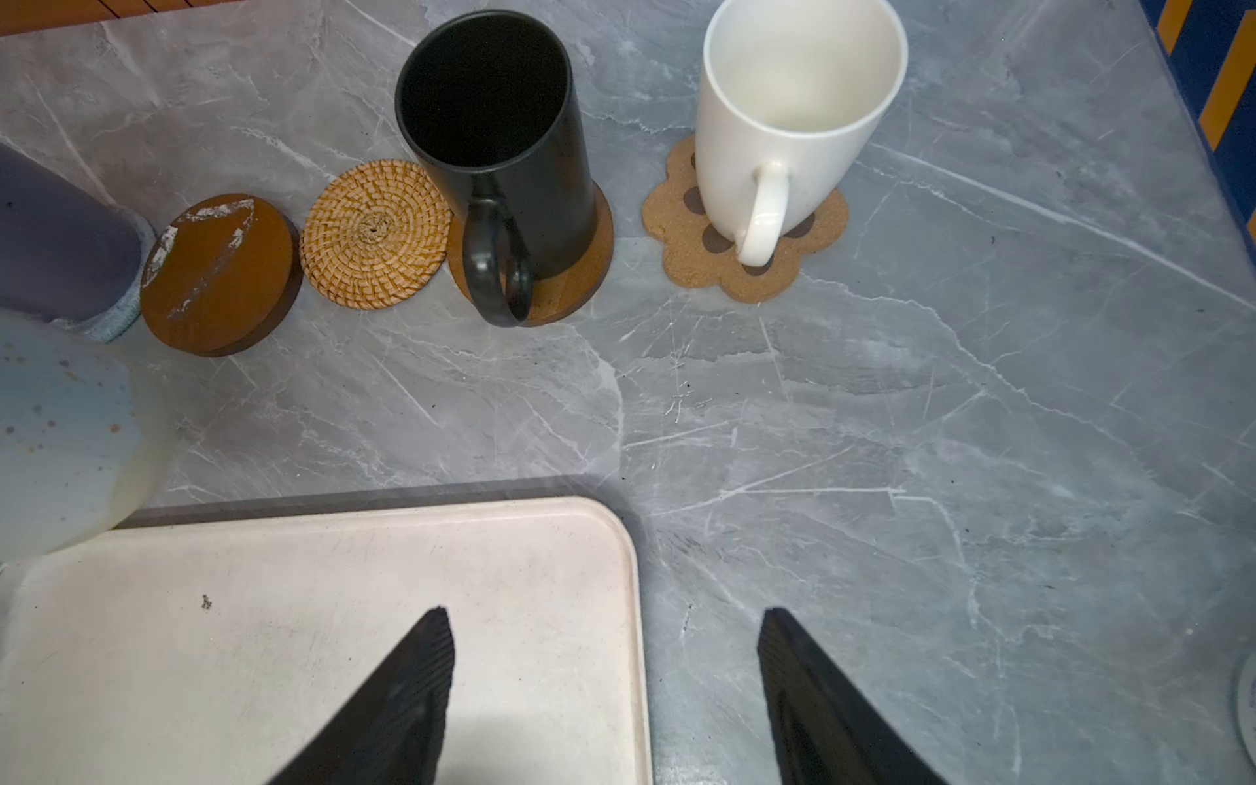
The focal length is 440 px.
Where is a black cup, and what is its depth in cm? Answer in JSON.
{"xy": [497, 137], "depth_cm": 25.1}
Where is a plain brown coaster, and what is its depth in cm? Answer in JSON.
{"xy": [578, 271], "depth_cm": 27.7}
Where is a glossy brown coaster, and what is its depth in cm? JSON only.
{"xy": [218, 271], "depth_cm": 29.8}
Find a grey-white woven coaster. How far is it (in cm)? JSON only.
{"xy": [125, 305], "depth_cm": 30.4}
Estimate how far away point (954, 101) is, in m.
0.29
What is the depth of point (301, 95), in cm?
34.4
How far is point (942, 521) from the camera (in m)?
0.24
